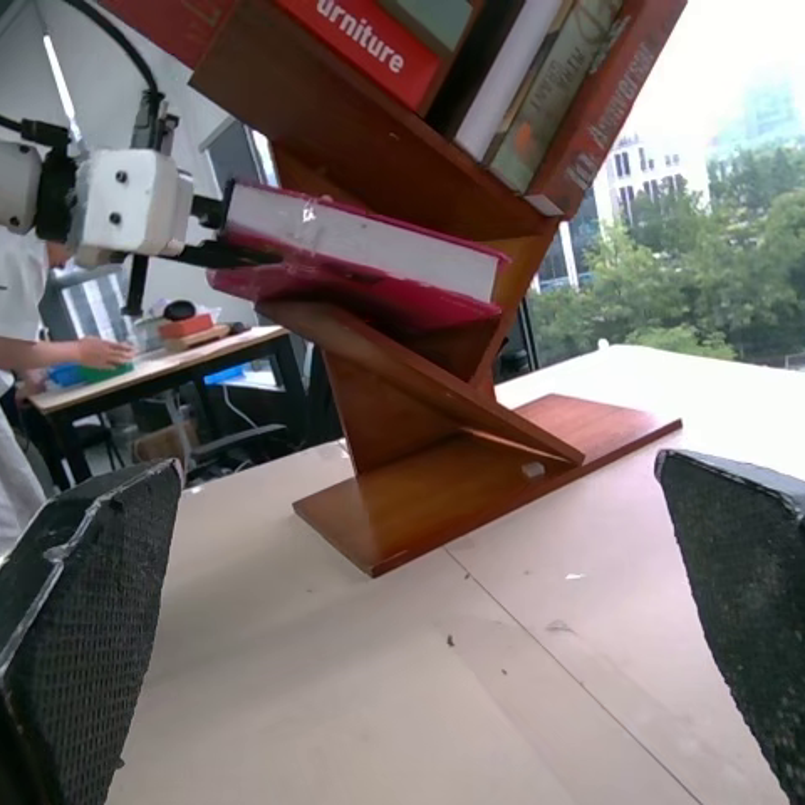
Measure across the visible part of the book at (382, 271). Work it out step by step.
Physical span ≈ 15.8 cm
Endpoints: (220, 235), (491, 295)
Span in the image = sqrt((491 - 220)^2 + (295 - 235)^2) = 278 px
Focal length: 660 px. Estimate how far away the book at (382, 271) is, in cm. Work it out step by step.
Distance from the camera = focal length * physical span / span in the image = 660 * 15.8 / 278 = 37.5 cm
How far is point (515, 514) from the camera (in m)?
0.461
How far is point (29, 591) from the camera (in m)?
0.065
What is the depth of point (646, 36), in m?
0.408
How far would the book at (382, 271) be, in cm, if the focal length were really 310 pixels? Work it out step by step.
Distance from the camera = focal length * physical span / span in the image = 310 * 15.8 / 278 = 17.6 cm
